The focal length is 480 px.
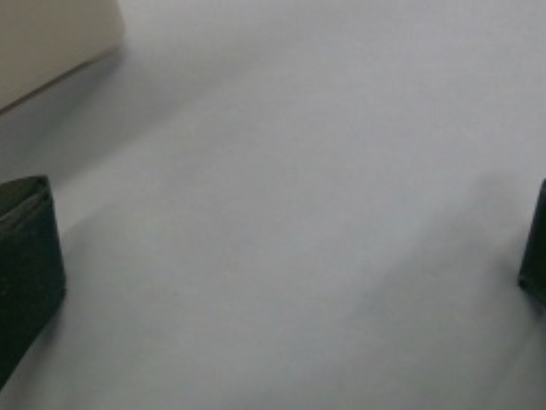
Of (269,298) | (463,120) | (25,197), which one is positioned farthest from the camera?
(463,120)

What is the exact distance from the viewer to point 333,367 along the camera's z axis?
91 millimetres

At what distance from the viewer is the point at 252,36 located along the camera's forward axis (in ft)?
0.402

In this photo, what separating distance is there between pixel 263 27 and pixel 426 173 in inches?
2.19

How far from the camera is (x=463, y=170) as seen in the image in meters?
0.110

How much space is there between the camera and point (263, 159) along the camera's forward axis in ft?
0.354

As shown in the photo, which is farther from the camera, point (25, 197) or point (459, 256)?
point (459, 256)

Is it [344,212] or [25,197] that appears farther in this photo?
[344,212]

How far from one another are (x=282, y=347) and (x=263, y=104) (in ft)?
0.184

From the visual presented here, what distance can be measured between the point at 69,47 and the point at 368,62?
0.072 metres

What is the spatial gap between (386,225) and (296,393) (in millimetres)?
39

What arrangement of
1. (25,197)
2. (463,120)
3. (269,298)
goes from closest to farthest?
(25,197), (269,298), (463,120)

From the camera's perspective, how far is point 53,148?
10.6 centimetres

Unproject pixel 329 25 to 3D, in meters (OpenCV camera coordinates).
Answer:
(0.015, -0.047, 0.126)

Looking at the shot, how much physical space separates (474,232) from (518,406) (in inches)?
1.37

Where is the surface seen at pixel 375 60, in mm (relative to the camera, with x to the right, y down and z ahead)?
(26, -36, 122)

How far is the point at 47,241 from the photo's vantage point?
0.260 feet

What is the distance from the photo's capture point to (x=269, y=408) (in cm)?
8.7

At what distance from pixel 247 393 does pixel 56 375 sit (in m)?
0.036

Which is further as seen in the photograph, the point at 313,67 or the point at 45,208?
the point at 313,67

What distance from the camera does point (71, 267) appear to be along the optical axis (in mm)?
95

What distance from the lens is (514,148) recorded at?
113 mm

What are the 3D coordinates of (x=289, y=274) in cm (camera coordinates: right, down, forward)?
(0.3, 1.4, 9.8)
